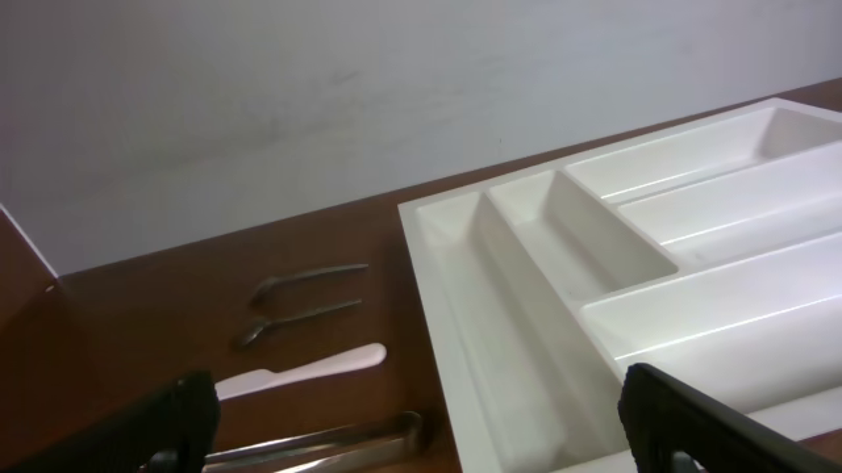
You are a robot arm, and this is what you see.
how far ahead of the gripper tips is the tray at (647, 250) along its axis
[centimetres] 20.2cm
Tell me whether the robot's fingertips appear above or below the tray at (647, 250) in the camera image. below
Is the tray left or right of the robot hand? right
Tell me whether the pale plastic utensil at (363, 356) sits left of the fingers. yes
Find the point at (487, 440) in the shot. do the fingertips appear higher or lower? higher
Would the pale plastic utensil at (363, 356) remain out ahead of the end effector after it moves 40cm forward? no
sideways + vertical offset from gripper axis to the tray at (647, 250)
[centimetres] 16.3cm right, 7.2cm down
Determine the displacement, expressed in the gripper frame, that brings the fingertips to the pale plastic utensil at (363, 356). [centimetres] 4.7cm left, 16.5cm down, 19.5cm forward
